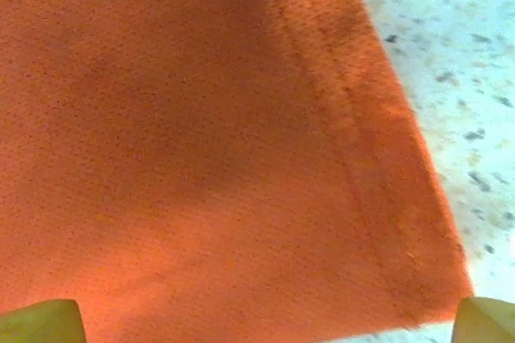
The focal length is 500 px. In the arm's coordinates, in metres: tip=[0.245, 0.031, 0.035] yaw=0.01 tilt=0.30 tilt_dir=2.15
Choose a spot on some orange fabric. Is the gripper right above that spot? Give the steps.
Orange fabric: pixel (127, 104)
Spot straight below the gripper: (283, 270)
Error right in the picture ≈ -0.036 m
Error up in the picture ≈ 0.037 m
Picture right, in the arm's axes = (cos(yaw), sin(yaw)) = (cos(0.01), sin(0.01)) = (1.000, 0.010)
Picture up, in the arm's axes = (-sin(yaw), cos(yaw)) = (-0.010, 1.000)
Move = error right × picture right + error up × picture up = -0.036 × (1.000, 0.010) + 0.037 × (-0.010, 1.000) = (-0.036, 0.037) m
New position = tip + move = (0.245, 0.031) + (-0.036, 0.037) = (0.209, 0.068) m
Distance to move = √((-0.036)² + 0.037²) = 0.052 m
Lined up (within 0.02 m)? 0.052 ≥ 0.02, so no
